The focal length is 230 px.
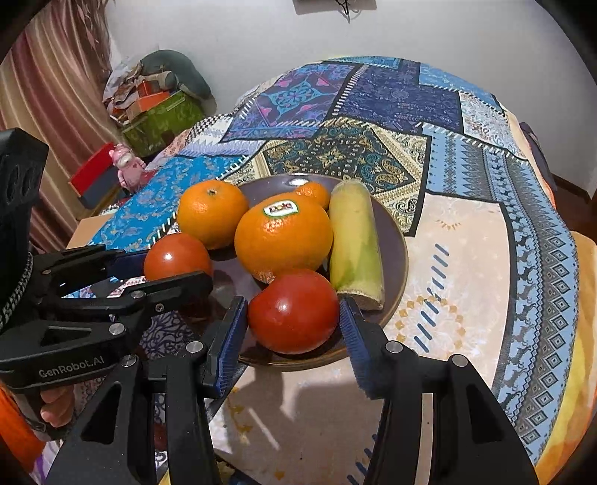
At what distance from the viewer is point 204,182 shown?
0.602 feet

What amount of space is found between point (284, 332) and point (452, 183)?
24.2cm

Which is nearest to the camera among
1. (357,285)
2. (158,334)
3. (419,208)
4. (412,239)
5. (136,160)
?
(357,285)

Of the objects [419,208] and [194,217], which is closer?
[194,217]

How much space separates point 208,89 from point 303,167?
1.425 meters

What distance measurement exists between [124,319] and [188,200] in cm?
12.1

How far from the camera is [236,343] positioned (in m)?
0.090

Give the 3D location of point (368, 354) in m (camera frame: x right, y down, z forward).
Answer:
(0.028, 0.038, 0.073)

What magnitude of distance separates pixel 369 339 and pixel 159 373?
0.258ft

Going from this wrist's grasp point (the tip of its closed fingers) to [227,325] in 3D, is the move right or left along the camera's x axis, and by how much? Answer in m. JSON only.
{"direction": "left", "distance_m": 0.028}

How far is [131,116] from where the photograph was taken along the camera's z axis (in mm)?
1000

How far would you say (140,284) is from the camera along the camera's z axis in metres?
0.099

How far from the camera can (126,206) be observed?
30.9 cm

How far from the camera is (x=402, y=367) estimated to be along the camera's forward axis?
0.063m

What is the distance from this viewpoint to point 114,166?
742 millimetres

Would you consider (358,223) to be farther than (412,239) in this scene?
No

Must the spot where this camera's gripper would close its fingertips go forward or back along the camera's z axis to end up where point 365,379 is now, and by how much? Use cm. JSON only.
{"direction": "back", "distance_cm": 6.3}

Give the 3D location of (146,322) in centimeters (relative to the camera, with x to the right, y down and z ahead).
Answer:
(-6.7, 3.5, 8.7)

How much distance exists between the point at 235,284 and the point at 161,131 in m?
1.400

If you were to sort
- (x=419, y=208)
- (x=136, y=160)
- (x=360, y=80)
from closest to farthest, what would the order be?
1. (x=419, y=208)
2. (x=360, y=80)
3. (x=136, y=160)

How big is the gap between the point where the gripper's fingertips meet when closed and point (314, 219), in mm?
55

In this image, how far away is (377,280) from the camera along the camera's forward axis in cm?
12.9

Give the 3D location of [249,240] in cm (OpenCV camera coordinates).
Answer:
(-2.6, -0.5, 14.3)

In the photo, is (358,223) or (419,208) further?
(419,208)

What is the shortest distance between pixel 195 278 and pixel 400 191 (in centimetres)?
21.4

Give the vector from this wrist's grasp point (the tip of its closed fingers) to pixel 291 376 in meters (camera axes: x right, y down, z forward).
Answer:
(-0.001, 0.045, 0.001)

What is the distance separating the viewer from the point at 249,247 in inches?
5.60
